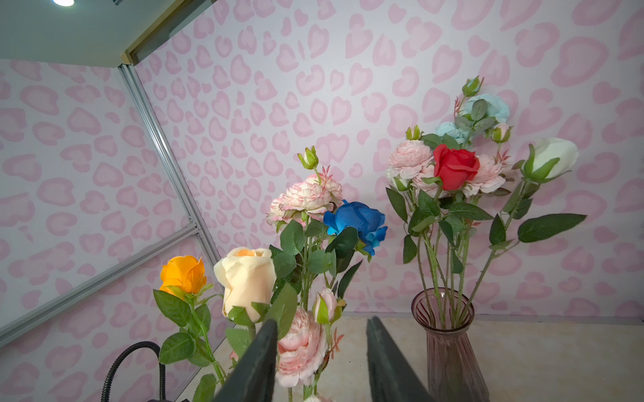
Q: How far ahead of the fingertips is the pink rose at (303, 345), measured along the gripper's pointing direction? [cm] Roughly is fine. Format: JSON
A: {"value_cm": 7}
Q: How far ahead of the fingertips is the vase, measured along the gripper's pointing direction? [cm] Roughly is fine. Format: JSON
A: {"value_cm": 16}
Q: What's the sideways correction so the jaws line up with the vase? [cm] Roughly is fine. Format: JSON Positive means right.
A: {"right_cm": 24}
